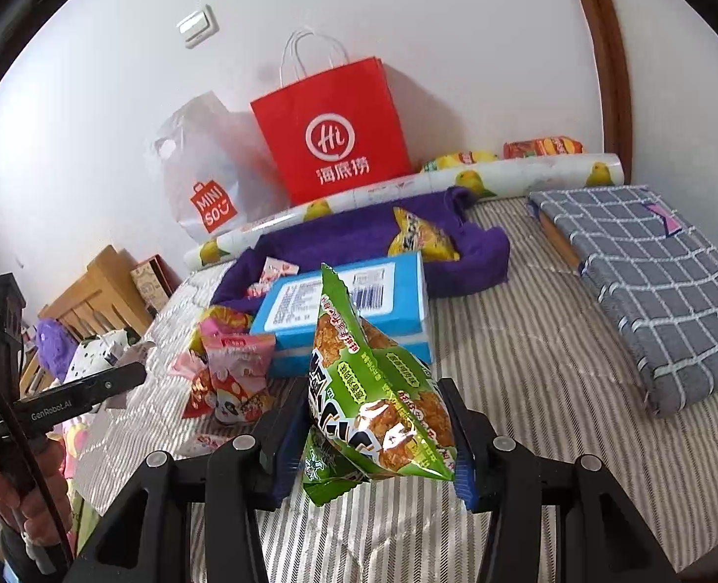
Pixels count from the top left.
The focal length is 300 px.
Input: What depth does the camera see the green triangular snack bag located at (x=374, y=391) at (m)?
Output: About 0.078 metres from the camera.
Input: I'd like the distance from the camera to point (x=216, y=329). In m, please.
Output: Roughly 0.273 metres from the viewpoint.
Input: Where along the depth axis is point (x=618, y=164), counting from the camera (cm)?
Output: I'd estimate 34.5 centimetres.
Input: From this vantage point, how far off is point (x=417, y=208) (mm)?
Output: About 450 millimetres from the camera.
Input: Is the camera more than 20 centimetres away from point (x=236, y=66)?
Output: yes
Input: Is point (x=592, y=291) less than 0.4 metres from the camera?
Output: yes
